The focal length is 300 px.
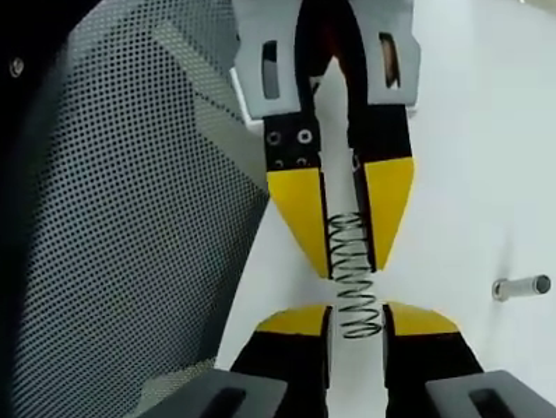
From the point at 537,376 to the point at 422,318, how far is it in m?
0.166

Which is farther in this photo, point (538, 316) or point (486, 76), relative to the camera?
point (486, 76)

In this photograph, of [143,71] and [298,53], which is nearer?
[298,53]

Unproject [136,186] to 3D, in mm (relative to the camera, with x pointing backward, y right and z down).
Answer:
(-181, -95, -12)

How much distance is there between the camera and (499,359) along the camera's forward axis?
5.71 inches

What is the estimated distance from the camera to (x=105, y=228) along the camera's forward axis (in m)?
0.171

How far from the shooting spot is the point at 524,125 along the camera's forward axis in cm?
18.7

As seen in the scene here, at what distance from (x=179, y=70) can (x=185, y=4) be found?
4.5cm

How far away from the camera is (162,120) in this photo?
18.2cm

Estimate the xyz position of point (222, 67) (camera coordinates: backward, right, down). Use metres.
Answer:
(-0.198, -0.045, -0.100)

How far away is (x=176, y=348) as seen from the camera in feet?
0.719

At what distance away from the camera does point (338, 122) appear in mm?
238

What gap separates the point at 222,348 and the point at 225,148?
15.3cm

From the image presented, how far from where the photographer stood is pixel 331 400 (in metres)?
0.172

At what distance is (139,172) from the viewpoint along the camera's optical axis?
7.10 inches

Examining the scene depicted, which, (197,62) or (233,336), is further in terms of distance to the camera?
(233,336)

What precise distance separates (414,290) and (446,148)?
11.5 centimetres

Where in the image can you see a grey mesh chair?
(127, 197)
